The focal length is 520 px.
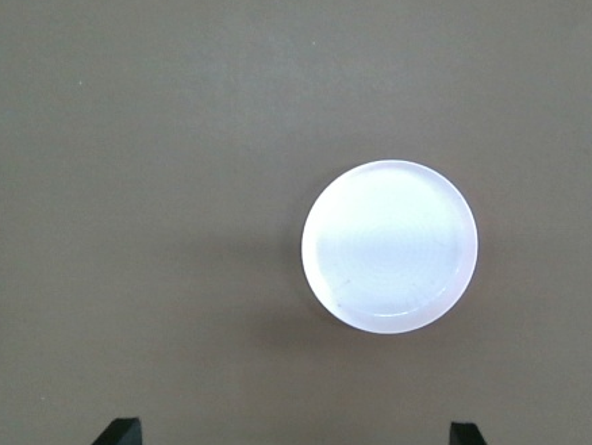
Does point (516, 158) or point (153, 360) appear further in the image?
point (153, 360)

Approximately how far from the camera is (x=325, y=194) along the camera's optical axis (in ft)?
1.77

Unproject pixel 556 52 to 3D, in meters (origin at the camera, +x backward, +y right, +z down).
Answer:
(-0.526, 0.269, -0.176)

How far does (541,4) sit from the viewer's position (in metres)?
0.52

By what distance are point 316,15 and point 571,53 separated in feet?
0.87

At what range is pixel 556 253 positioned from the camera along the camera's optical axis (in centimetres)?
55.1

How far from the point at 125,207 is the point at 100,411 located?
9.30 inches

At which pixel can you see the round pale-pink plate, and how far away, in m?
(388, 246), 0.556 m

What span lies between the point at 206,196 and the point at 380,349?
0.25 metres

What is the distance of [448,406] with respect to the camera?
57.9 cm

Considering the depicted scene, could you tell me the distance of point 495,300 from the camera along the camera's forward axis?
0.56 meters

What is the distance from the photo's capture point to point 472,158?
0.54 metres

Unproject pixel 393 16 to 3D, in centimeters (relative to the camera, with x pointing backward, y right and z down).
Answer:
(-53.1, 10.0, -20.8)

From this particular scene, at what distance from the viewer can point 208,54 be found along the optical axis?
545 mm

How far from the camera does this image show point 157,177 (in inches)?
22.20

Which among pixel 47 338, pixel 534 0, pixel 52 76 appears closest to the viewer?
pixel 534 0

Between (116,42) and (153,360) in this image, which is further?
(153,360)

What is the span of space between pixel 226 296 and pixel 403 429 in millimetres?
254
